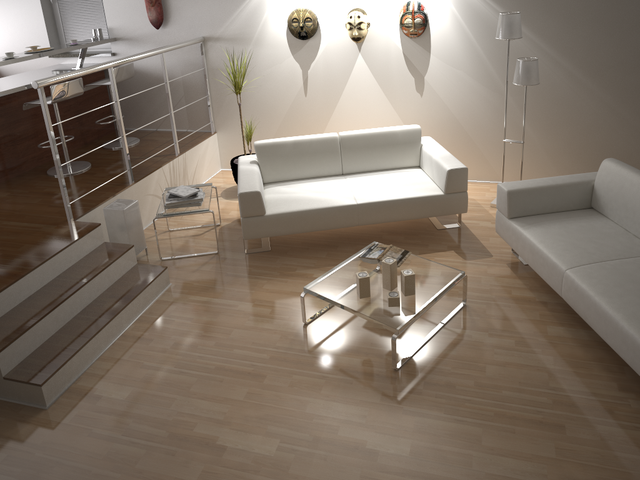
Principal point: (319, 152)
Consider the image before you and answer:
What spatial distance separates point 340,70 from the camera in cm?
546

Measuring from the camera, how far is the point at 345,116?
5.60 m

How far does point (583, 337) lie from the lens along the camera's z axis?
123 inches

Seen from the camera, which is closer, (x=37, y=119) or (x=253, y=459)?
(x=253, y=459)

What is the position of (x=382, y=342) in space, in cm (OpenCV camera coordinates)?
(36, 111, 319)

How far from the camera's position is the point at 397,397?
2.79 meters

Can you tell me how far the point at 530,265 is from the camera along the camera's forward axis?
350 cm

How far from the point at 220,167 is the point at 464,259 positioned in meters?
3.17

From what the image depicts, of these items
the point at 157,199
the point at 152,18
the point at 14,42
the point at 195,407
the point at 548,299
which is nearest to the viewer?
the point at 195,407

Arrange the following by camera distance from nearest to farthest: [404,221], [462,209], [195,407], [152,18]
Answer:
[195,407]
[462,209]
[404,221]
[152,18]

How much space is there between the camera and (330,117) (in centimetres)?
565

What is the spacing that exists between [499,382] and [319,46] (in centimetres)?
357

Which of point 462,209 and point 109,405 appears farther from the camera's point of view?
point 462,209

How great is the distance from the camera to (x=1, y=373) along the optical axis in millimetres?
2893

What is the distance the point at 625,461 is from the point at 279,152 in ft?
10.2

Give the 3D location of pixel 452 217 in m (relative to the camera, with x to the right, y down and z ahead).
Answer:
(1.13, 0.56, 4.69)

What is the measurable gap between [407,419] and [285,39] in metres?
3.85

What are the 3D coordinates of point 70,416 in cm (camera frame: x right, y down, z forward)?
(-128, 135, 280)

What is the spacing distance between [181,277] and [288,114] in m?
2.29

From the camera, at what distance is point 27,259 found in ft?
11.5

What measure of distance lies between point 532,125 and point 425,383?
3.02 metres

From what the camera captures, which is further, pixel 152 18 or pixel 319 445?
pixel 152 18

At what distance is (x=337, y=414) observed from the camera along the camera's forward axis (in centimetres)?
270
